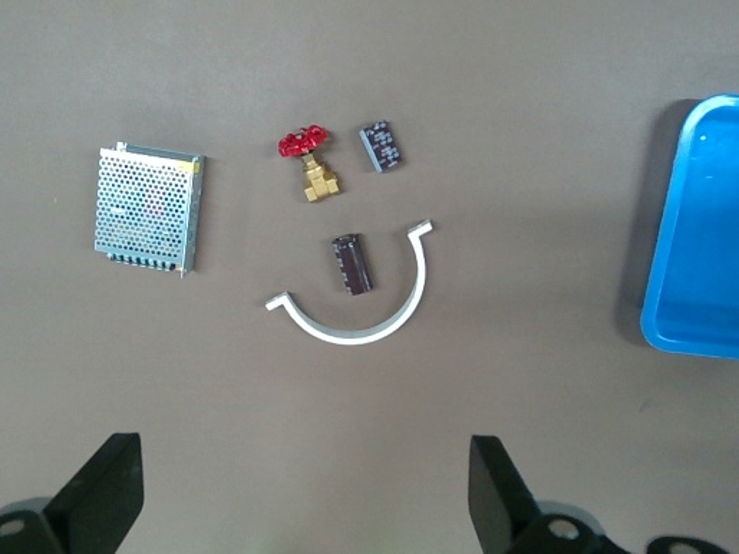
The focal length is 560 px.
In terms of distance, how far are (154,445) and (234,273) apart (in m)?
0.245

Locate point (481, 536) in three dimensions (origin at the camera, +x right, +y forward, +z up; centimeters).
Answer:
(2.7, 14.0, -6.4)

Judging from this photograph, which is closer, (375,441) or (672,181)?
(672,181)

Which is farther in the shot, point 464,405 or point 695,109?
point 464,405

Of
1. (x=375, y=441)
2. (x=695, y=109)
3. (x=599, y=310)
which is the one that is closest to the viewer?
(x=695, y=109)

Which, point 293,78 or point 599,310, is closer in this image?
point 293,78

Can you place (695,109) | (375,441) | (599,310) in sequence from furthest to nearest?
1. (375,441)
2. (599,310)
3. (695,109)

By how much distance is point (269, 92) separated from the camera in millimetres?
573

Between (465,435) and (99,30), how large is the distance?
0.605 metres

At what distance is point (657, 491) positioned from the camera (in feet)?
2.234

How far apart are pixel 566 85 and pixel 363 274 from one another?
285mm

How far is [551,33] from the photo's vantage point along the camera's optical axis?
55.7cm

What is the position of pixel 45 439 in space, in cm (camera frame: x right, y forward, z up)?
(-40.4, 67.5, -20.3)

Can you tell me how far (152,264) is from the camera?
58.5 cm

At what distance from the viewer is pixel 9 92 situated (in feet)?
1.881

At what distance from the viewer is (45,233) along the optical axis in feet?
2.005

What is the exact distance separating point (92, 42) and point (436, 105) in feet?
1.211

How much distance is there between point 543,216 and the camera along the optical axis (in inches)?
23.72

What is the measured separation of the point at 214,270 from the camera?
24.43 inches

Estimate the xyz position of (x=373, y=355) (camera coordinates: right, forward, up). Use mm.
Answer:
(4, 643, -89)

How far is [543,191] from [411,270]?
6.42 inches

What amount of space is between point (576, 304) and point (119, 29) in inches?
22.54

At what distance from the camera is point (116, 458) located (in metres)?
0.133
